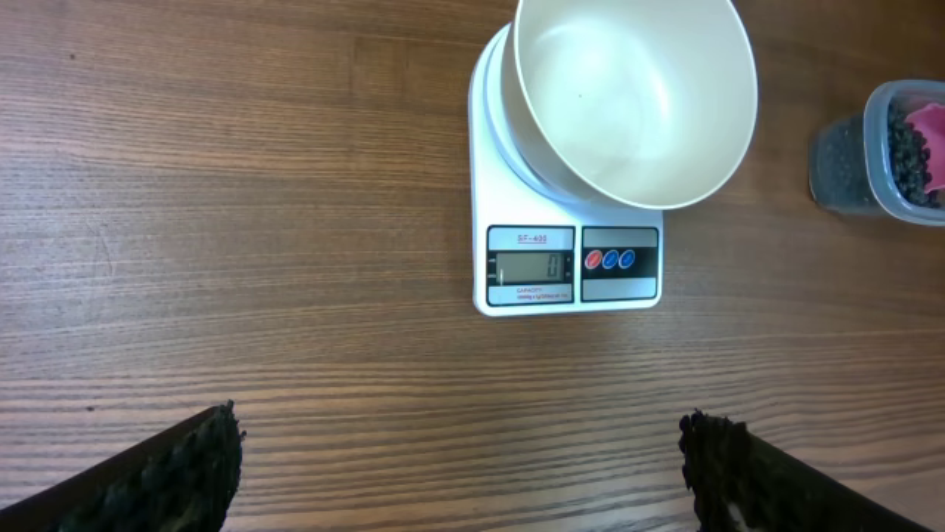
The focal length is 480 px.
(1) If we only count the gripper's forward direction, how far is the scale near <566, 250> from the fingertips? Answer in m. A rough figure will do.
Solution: 0.24 metres
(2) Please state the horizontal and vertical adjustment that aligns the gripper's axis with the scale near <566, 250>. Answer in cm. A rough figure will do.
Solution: 7 centimetres right; 7 centimetres down
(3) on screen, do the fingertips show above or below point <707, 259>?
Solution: below
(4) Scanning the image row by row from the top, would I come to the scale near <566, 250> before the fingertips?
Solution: yes
